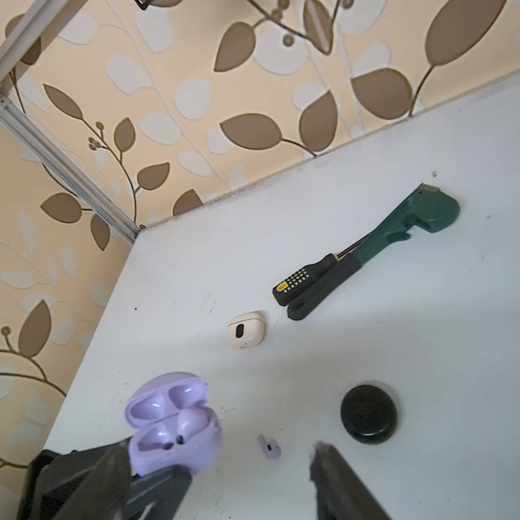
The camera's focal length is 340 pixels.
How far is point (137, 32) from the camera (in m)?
0.550
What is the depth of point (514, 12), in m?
0.432
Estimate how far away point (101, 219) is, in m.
0.875
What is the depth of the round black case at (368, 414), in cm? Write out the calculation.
True span: about 5.0 cm
Edges: (349, 434), (389, 394)
Span in the image = sqrt((389 - 349)^2 + (434 - 394)^2) = 57 px
Depth = focal length * true span / span in the image = 340 * 5.0 / 57 = 29.8 cm
